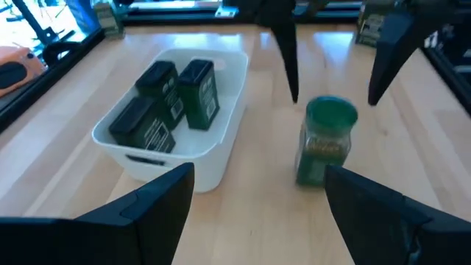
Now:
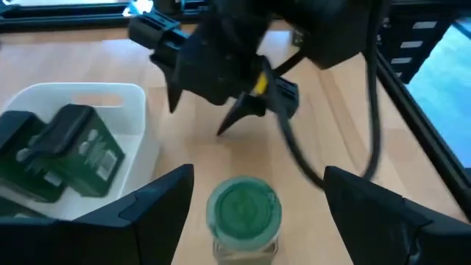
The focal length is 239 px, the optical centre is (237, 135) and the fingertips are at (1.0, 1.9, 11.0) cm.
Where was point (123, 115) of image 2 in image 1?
[225, 77]
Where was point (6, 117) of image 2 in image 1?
[156, 64]
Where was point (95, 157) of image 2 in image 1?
[207, 98]
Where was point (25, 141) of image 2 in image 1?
[168, 79]
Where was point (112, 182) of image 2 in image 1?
[211, 124]
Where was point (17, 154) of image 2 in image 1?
[163, 87]
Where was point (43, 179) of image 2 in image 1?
[170, 109]
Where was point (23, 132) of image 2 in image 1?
[168, 73]
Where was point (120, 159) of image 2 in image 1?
[217, 108]
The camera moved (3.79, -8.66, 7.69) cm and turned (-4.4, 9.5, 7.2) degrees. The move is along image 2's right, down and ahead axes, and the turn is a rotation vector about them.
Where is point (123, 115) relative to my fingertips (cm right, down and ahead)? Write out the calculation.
In image 1: (225, 77)
Lens distortion: small
Corrected for the turn = (225, 77) rotated by (4.4, -9.5, -7.2) degrees = (175, 60)
Disparity in y = 60 − 115 = -55 px
Pixels from centre = 60 − 135 = -75 px
Depth = (focal length × move down − pixels from centre × move ahead) ÷ disparity = (239 × (-8.66) − (-75) × 7.69) ÷ (-55) = (-2069.74 − (-576.75)) ÷ (-55) = -1492.99 ÷ (-55) = 27.1 cm
Right of the camera ≈ -13.1 cm
Down from the camera ≈ -2.2 cm
From the fingertips = (right, down, depth) − fingertips = (-13.1, -2.2, 27.1) − (1.0, 1.9, 11.0) = (-14.1, -4.1, 16.1) cm
Between the fingers? no
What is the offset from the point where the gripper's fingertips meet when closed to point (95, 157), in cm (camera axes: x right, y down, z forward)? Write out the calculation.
In image 1: (207, 98)
Lens distortion: small
Corrected for the turn = (207, 98) rotated by (4.4, -9.5, -7.2) degrees = (159, 84)
Disparity in y = 84 − 157 = -73 px
Pixels from centre = 84 − 135 = -51 px
Depth = (focal length × move down − pixels from centre × move ahead) ÷ disparity = (239 × (-8.66) − (-51) × 7.69) ÷ (-73) = (-2069.74 − (-392.19)) ÷ (-73) = -1677.55 ÷ (-73) = 23.0 cm
Right of the camera ≈ -13.8 cm
Down from the camera ≈ 2.2 cm
From the fingertips = (right, down, depth) − fingertips = (-13.8, 2.2, 23.0) − (1.0, 1.9, 11.0) = (-14.8, 0.3, 12.0) cm
Between the fingers? no
